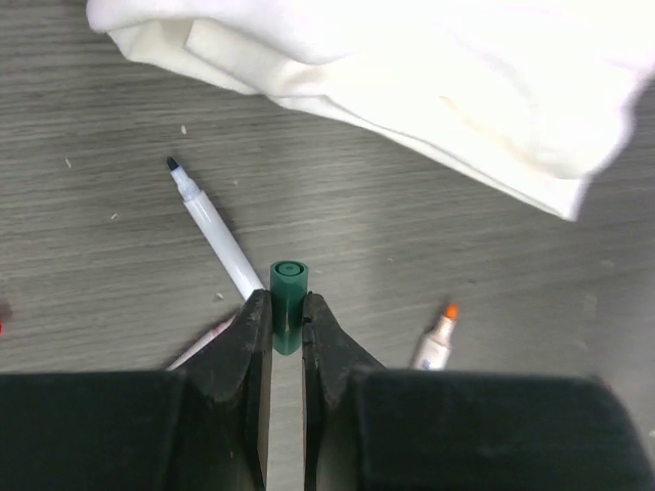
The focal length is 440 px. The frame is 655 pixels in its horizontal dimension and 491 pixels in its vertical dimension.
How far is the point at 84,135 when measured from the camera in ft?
0.492

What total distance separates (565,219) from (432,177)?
0.265 ft

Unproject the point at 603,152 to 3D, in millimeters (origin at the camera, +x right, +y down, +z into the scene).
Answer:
(109, -37, 183)

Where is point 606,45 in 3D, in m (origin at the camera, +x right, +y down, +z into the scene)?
(0.100, -0.072, 0.166)

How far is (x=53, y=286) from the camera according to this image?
164 mm

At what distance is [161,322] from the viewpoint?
18.3 cm

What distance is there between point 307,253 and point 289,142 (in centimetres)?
4.8

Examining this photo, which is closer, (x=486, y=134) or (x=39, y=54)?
(x=39, y=54)

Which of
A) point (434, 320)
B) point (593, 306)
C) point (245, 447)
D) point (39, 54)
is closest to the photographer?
point (245, 447)

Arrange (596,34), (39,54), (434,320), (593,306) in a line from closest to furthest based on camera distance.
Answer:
(39,54)
(596,34)
(434,320)
(593,306)

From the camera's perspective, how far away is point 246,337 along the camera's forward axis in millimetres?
101

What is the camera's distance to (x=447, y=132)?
0.575ft

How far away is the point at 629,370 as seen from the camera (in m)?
0.290

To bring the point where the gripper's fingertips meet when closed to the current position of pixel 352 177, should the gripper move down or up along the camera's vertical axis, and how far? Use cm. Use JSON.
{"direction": "up", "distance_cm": 4.7}

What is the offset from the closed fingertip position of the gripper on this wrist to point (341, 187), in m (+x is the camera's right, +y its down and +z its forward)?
(0.020, -0.043, 0.039)

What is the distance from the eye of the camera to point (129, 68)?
14.7cm

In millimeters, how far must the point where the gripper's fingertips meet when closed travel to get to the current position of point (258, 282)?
39

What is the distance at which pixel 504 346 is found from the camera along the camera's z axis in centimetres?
24.9

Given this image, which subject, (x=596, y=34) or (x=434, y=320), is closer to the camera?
(x=596, y=34)

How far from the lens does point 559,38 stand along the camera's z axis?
6.20 inches

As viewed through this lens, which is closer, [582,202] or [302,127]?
[302,127]

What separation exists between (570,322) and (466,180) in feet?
0.382

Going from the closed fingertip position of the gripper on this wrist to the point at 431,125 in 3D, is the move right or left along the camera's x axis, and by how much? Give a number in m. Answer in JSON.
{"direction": "right", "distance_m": 0.054}

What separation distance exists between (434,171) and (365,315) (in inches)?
2.90

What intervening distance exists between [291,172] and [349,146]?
0.026m

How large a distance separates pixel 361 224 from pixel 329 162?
32mm

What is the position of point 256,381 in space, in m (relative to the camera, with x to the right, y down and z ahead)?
(-0.015, 0.028, 0.092)
